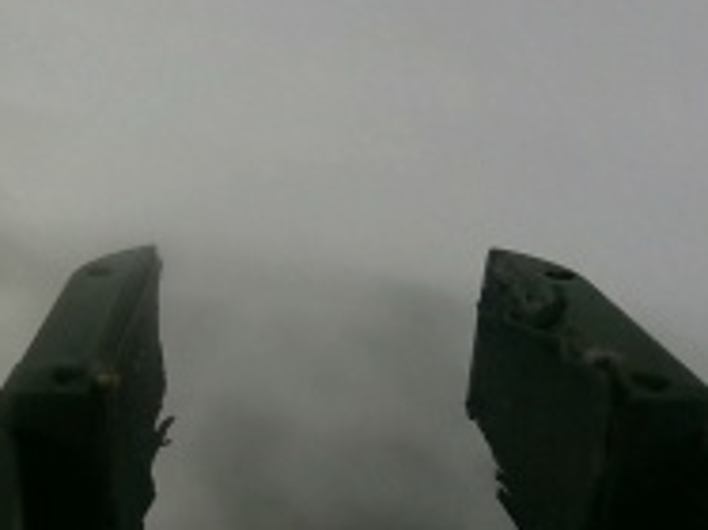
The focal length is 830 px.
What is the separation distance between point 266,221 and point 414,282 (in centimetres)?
2.8

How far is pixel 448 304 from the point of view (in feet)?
0.47

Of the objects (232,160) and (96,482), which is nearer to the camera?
(96,482)

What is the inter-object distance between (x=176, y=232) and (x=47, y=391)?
7.7 centimetres

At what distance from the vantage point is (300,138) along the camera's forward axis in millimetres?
156

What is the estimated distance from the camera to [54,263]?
0.460ft

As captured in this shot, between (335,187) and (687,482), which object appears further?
(335,187)

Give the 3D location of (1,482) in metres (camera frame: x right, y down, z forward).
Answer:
(-0.029, 0.018, 0.063)

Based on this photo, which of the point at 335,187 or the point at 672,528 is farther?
the point at 335,187

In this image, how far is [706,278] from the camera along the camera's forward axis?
0.15 metres

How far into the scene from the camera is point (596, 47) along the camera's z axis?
0.563 ft

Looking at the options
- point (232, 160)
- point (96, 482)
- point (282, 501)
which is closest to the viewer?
point (96, 482)

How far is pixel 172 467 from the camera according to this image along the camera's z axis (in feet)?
0.41

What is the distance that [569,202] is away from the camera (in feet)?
0.51

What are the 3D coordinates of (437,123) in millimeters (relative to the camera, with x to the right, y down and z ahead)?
(15, -27, 160)

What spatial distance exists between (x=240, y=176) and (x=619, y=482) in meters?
0.09

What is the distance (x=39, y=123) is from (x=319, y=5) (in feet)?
0.20

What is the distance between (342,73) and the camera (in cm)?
16.4

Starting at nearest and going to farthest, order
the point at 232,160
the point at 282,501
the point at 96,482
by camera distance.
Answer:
the point at 96,482 → the point at 282,501 → the point at 232,160

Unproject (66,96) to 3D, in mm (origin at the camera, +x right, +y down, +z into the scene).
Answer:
(-56, -33, 155)

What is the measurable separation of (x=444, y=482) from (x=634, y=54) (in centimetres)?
9.5

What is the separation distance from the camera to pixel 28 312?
5.34 inches
